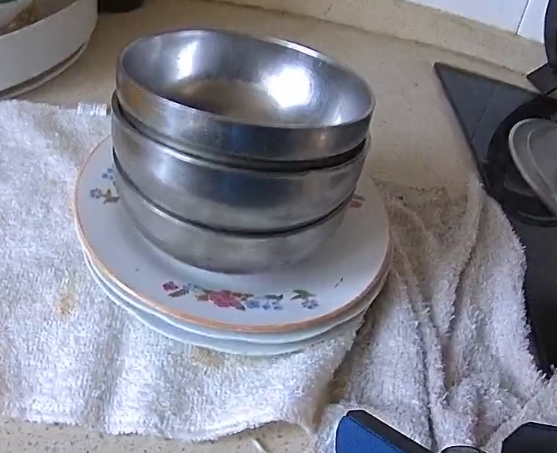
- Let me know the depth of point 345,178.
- 24.2 cm.
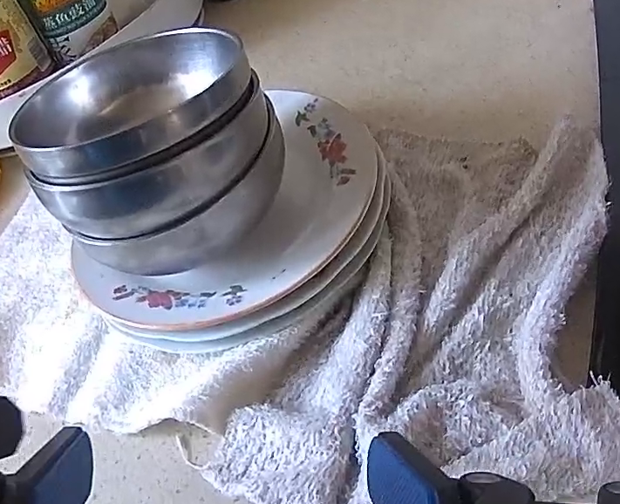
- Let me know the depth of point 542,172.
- 31.6 cm.
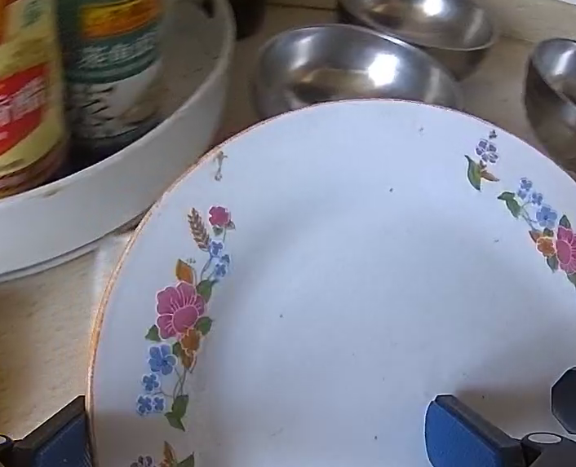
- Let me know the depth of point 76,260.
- 27.8 cm.
